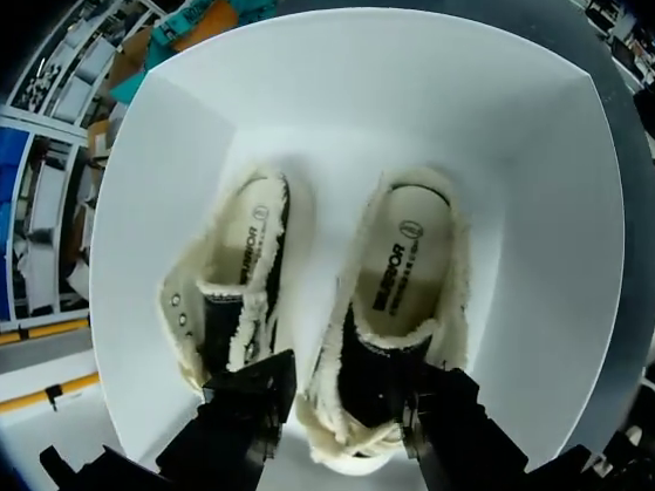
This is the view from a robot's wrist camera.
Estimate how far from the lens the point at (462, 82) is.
approx. 11.3 centimetres
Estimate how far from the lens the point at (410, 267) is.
approx. 17.1 centimetres
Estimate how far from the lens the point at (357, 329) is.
approx. 12.5 centimetres
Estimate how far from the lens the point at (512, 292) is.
approx. 14.7 centimetres
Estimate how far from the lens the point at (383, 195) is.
approx. 16.3 centimetres
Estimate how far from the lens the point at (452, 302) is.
approx. 12.0 centimetres
